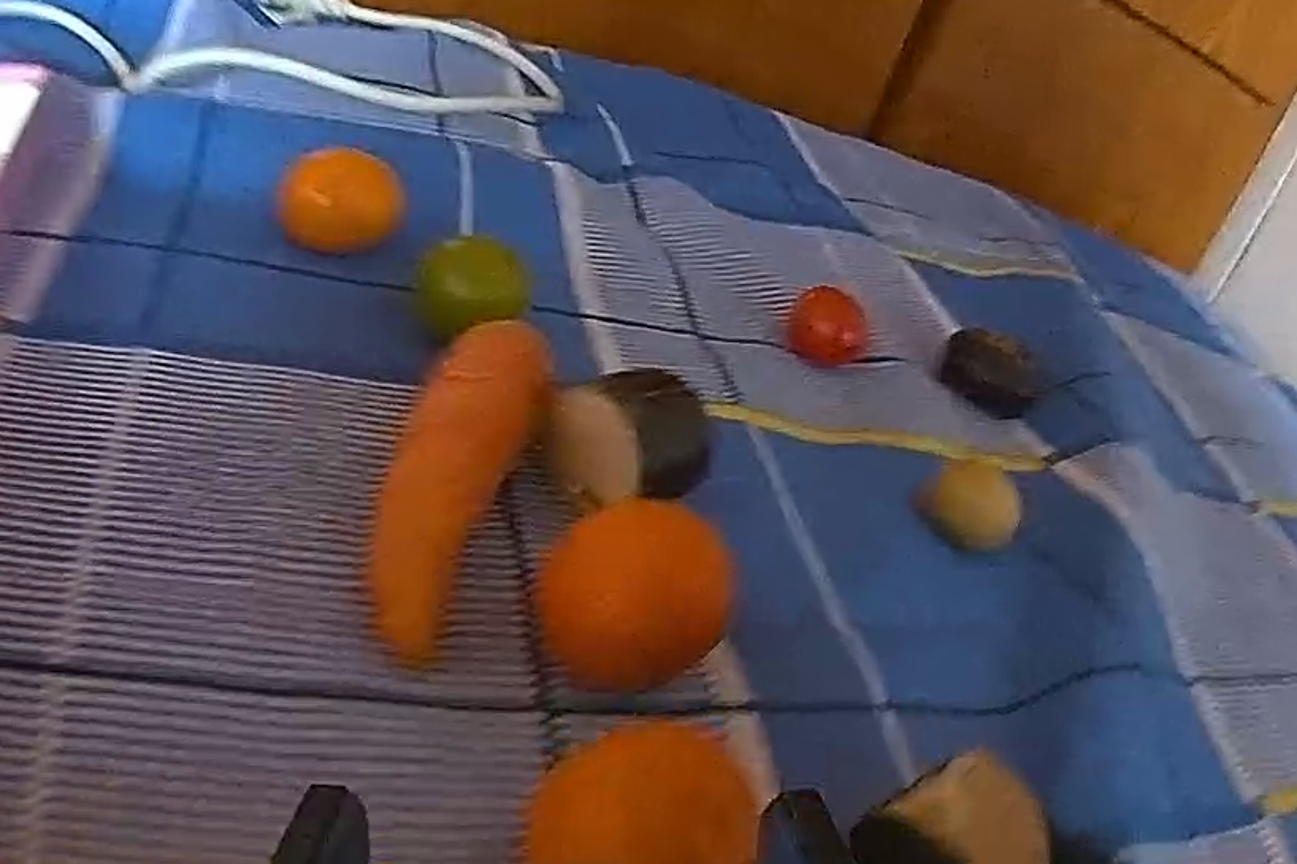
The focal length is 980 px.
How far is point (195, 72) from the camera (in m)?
0.32
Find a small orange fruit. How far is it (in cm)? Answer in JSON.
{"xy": [338, 198], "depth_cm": 27.7}
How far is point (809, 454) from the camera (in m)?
0.29
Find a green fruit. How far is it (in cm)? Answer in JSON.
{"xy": [473, 286], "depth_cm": 25.8}
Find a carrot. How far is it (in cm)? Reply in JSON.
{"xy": [454, 481], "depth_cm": 20.1}
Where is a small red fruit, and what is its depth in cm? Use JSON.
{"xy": [830, 325], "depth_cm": 32.1}
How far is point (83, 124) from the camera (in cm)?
28.8
